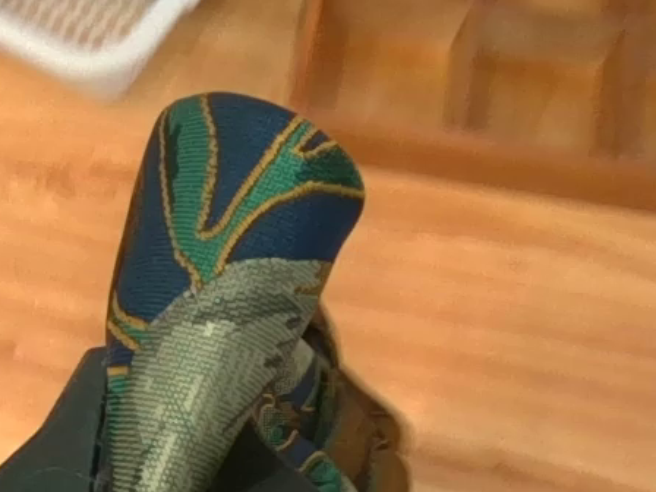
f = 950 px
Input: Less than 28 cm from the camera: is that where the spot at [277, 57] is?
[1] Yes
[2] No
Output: [2]
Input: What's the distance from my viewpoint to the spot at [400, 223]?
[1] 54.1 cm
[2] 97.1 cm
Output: [1]
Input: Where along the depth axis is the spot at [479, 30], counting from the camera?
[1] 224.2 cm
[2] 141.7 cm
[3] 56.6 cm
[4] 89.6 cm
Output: [3]
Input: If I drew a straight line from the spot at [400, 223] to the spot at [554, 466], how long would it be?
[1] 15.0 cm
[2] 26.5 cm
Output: [1]
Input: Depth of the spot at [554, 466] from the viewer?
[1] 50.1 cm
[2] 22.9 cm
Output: [1]
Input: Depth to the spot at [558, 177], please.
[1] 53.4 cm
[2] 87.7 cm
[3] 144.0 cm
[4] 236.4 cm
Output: [1]
